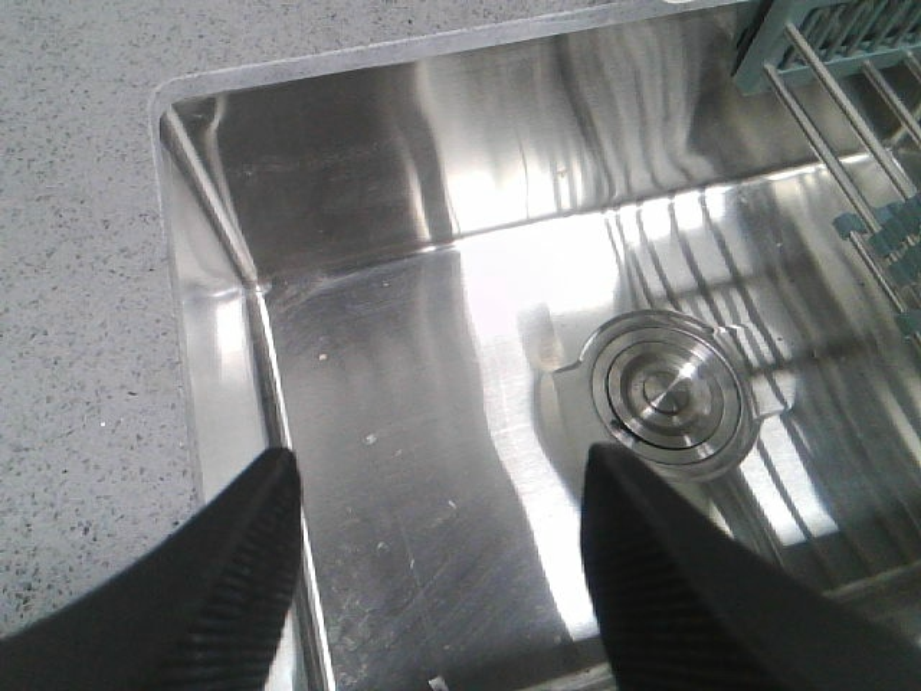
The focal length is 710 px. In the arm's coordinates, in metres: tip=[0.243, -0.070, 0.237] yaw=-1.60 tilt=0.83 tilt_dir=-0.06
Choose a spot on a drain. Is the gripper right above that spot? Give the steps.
Drain: pixel (669, 396)
Where the gripper would land: (409, 621)
Offset right in the image ~ 0.189 m
Offset up in the image ~ 0.153 m
Image right, in the arm's axes = (cos(yaw), sin(yaw)) = (cos(-1.60), sin(-1.60)) = (-0.029, -1.000)
Image up, in the arm's axes = (-sin(yaw), cos(yaw)) = (1.000, -0.029)
Move = offset right * image right + offset up * image up = 0.189 * (-0.029, -1.000) + 0.153 * (1.000, -0.029) = (0.148, -0.193) m
Goal = tip + move = (0.243, -0.070) + (0.148, -0.193) = (0.391, -0.263) m
Length of the move = sqrt(0.148**2 + (-0.193)**2) = 0.243 m
Lined up (within 0.02 m)? 0.243 >= 0.02, so no
